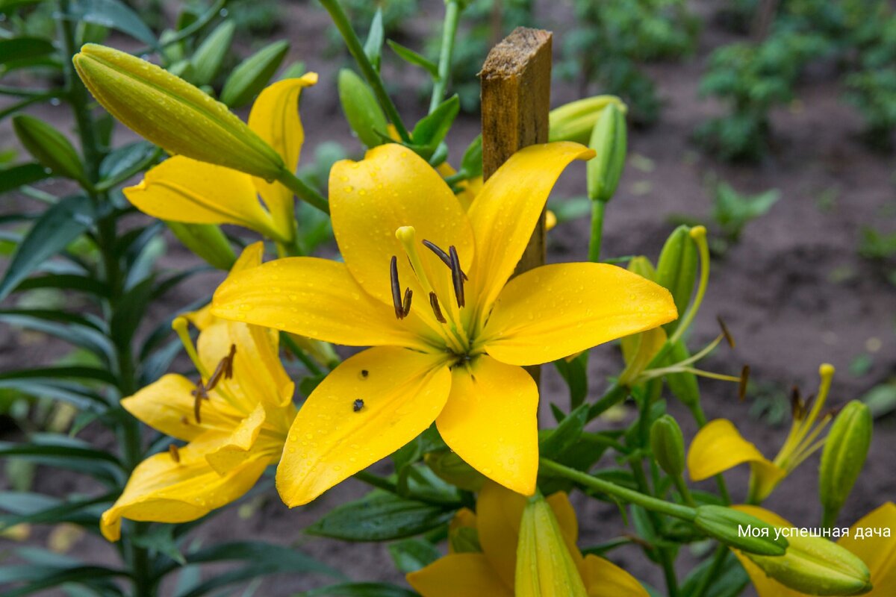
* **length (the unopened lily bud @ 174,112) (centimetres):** 8.6
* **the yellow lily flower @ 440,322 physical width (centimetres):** 13.8
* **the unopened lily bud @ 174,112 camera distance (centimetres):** 42.9
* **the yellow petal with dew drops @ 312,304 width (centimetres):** 2.9
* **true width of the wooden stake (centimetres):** 2.6
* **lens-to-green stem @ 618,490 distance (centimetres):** 43.3
